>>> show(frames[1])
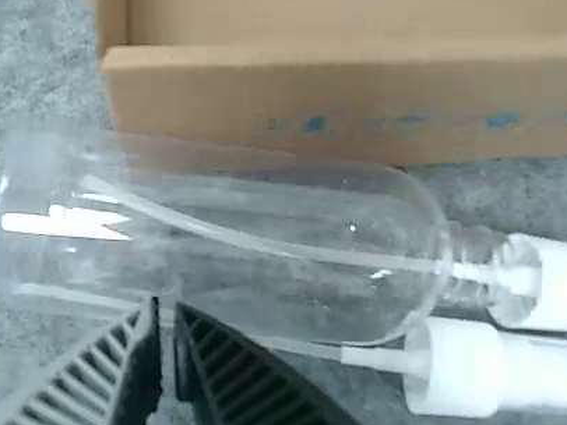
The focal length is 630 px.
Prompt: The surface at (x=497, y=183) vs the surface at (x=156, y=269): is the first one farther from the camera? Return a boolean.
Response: True

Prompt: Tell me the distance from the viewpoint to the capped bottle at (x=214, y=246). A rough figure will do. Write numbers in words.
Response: Fourteen centimetres.

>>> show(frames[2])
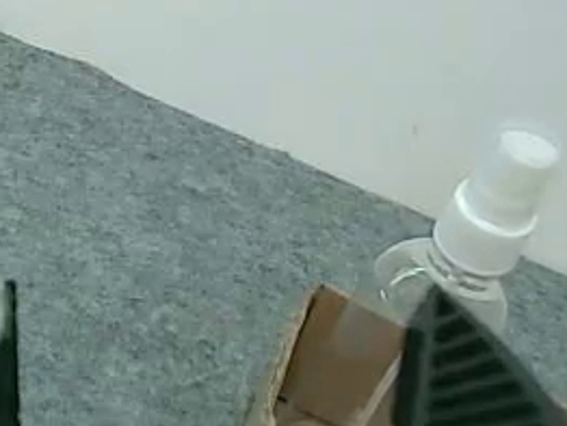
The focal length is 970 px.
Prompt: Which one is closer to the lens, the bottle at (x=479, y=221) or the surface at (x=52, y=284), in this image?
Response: The bottle at (x=479, y=221).

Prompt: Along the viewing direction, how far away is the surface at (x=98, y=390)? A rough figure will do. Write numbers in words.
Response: Thirty-three centimetres.

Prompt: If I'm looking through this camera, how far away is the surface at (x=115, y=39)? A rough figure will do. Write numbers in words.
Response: Forty-nine centimetres.

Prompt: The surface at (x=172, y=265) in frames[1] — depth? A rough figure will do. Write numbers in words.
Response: Fifteen centimetres.

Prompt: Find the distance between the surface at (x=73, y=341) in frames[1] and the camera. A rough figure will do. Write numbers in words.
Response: Fifteen centimetres.

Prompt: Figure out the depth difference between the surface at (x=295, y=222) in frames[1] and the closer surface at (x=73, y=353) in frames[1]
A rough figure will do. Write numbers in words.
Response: Four centimetres.

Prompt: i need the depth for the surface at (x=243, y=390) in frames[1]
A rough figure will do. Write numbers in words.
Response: Ten centimetres.

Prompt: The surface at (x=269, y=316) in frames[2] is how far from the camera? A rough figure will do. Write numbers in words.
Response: Forty centimetres.

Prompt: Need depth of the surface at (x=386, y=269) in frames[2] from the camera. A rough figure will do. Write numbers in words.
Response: Thirty centimetres.

